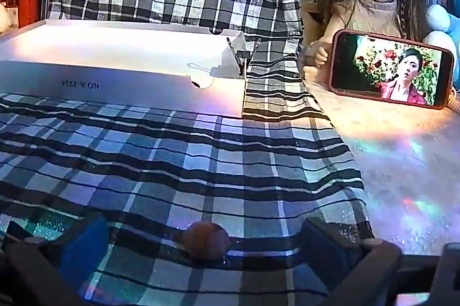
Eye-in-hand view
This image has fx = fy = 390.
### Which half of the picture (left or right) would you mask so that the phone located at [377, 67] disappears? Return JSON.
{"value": "right"}

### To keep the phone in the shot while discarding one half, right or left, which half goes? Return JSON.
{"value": "left"}

